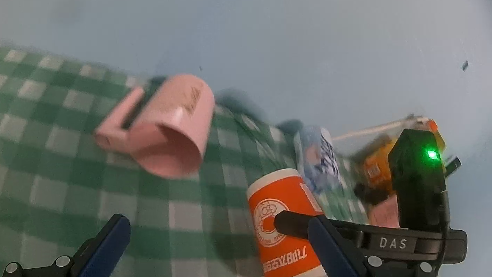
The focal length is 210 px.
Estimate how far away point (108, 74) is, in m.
0.257
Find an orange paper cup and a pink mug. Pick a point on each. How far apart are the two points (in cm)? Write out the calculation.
Orange paper cup: at (293, 272), depth ≈ 13.9 cm
Pink mug: at (166, 139), depth ≈ 22.9 cm
Difference in the image plane ≈ 15.7 cm
Depth difference = 22.9 - 13.9 = 9.0 cm
Total distance = √(difference in the image plane² + depth difference²) = √(15.7² + 9.0²) = 18.1 cm
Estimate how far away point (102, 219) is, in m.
0.164
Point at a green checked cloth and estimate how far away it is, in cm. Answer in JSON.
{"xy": [54, 204], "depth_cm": 14.5}
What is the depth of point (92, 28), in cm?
20.8
